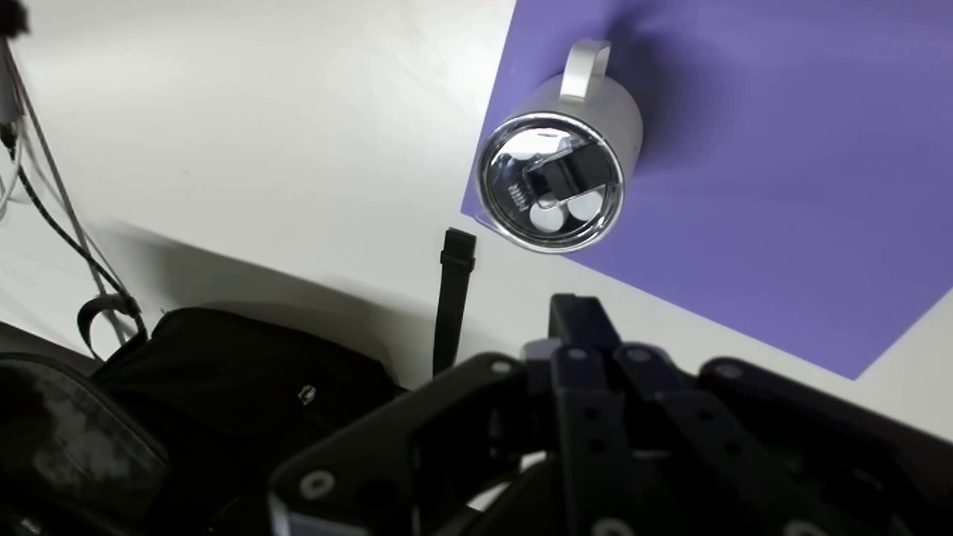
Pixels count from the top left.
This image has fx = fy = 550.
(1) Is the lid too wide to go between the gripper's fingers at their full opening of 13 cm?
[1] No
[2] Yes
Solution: [1]
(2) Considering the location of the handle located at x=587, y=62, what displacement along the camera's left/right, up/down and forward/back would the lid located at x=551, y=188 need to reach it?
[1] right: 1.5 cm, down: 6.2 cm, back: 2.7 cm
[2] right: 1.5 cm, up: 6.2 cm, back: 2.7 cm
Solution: [2]
